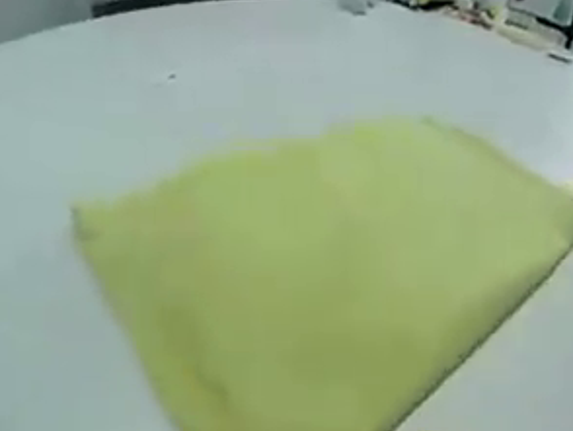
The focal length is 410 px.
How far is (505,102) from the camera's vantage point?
545 mm

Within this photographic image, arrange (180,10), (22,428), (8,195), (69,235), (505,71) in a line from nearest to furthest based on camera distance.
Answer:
(22,428)
(69,235)
(8,195)
(505,71)
(180,10)

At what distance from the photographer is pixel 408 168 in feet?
1.107

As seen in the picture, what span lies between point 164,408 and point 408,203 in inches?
8.59

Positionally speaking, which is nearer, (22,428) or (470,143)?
(22,428)

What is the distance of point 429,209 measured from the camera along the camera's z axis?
11.57 inches

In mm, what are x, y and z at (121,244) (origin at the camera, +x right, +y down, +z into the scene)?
(-101, 16, 239)

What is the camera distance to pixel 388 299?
0.726 ft

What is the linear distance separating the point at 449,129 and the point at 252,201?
0.254 metres

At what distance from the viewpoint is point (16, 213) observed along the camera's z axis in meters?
0.259

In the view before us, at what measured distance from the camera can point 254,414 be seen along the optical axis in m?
0.163

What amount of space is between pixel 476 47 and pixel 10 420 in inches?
42.22

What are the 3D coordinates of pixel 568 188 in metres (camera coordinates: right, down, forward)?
(0.288, -0.036, 0.354)

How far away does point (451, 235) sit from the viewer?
10.72 inches

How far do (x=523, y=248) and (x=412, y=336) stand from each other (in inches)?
5.27

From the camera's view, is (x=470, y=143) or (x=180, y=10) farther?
(x=180, y=10)

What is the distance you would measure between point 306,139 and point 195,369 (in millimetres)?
235

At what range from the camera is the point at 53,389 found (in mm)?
160

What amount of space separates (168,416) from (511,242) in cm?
25.5

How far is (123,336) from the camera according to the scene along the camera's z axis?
0.621 feet

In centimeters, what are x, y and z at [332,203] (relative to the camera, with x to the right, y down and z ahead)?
(3.2, -0.8, 28.6)

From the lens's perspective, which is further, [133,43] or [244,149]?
[133,43]

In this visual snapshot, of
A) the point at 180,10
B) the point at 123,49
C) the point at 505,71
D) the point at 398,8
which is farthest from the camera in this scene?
the point at 398,8
